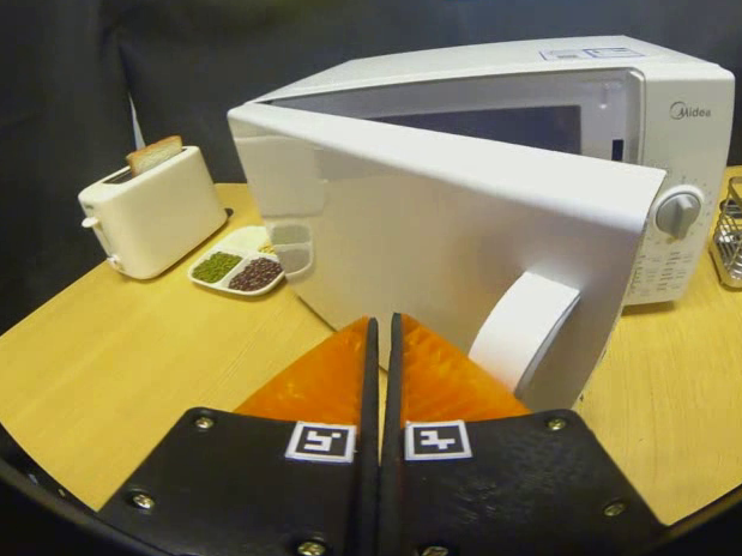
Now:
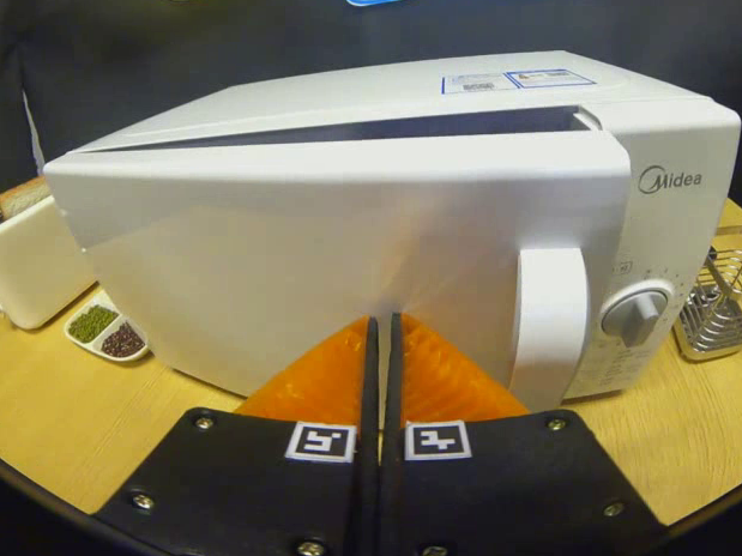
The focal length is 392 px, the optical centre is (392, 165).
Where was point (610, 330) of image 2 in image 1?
[663, 225]
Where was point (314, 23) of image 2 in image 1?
[413, 10]
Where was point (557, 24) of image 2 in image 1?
[621, 15]
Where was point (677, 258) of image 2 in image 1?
[703, 170]
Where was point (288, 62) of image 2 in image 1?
[391, 44]
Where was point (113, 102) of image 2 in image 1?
[221, 79]
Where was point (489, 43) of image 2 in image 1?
[564, 30]
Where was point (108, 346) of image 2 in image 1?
[236, 284]
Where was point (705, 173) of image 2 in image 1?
[713, 109]
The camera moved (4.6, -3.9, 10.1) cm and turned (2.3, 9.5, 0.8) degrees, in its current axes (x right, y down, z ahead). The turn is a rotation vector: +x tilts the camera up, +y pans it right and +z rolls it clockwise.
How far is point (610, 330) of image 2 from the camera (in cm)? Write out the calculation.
Match in image 1: (663, 225)
Lens distortion: too large to triangulate
Estimated depth ≈ 16.2 cm
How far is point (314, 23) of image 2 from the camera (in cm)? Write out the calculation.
Match in image 1: (413, 10)
Lens distortion: too large to triangulate
Estimated depth ≈ 55.5 cm
